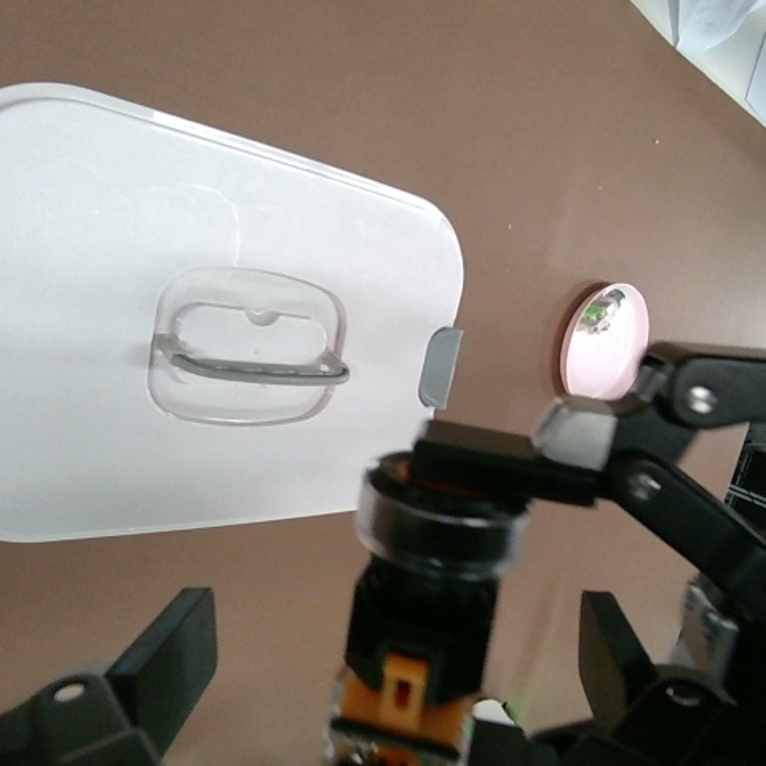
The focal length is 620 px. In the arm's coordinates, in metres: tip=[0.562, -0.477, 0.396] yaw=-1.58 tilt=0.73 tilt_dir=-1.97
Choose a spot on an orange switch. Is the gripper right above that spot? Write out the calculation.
Orange switch: at (404, 694)
Spot straight below the gripper: (137, 394)
Gap right in the picture ≈ 0.007 m
Gap up in the picture ≈ -0.037 m
Picture right, in the arm's axes = (cos(yaw), sin(yaw)) = (cos(-1.58), sin(-1.58)) = (-0.009, -1.000)
Picture up, in the arm's axes = (-sin(yaw), cos(yaw)) = (1.000, -0.009)
Move = gap right × picture right + gap up × picture up = 0.007 × (-0.009, -1.000) + (-0.037) × (1.000, -0.009) = (-0.037, -0.007) m
New position = tip + move = (0.562, -0.477) + (-0.037, -0.007) = (0.525, -0.484) m
Length of the move = √((-0.037)² + (-0.007)²) = 0.038 m
Lined up (within 0.02 m)? 0.038 ≥ 0.02, so no
